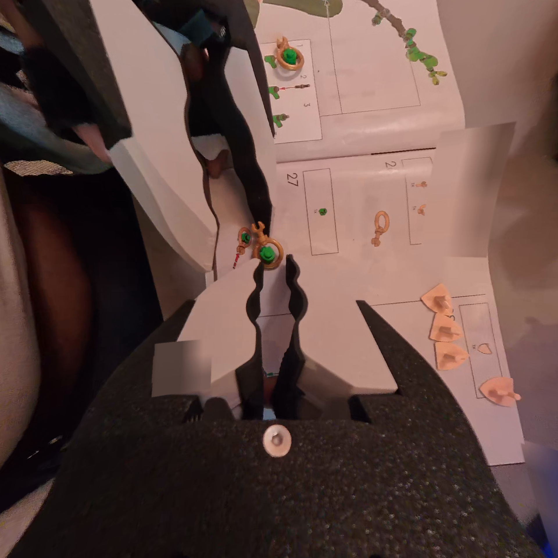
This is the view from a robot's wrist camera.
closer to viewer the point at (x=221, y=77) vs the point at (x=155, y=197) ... point at (x=155, y=197)
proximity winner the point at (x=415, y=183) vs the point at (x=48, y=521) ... point at (x=48, y=521)
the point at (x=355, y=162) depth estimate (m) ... 0.154
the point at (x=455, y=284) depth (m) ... 0.146
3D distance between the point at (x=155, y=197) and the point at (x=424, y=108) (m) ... 0.182
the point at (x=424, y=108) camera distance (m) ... 0.158
